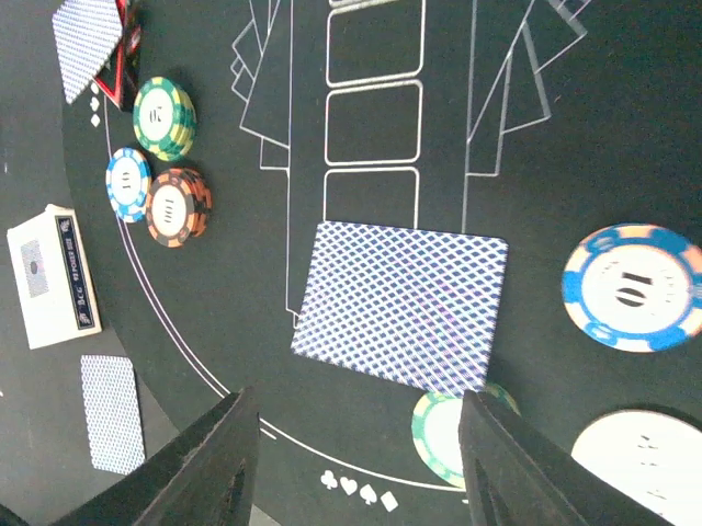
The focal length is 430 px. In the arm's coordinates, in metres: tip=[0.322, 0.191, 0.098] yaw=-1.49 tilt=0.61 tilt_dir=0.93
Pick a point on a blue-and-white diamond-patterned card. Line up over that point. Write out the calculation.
Blue-and-white diamond-patterned card: pixel (400, 304)
Going straight down, the gripper lands at: (456, 336)
Gap right in the picture ≈ -0.024 m
Gap up in the picture ≈ 0.010 m
Picture right, in the arm's axes = (cos(yaw), sin(yaw)) = (cos(-1.49), sin(-1.49)) = (0.081, -0.997)
Picture up, in the arm's axes = (-sin(yaw), cos(yaw)) = (0.997, 0.081)
Move = gap right * picture right + gap up * picture up = -0.024 * (0.081, -0.997) + 0.010 * (0.997, 0.081) = (0.008, 0.025) m
Target = tip + move = (0.322, 0.191) + (0.008, 0.025) = (0.330, 0.216) m
Length of the move = sqrt(0.008^2 + 0.025^2) = 0.026 m
Already lined up (within 0.02 m)? 0.026 >= 0.02, so no
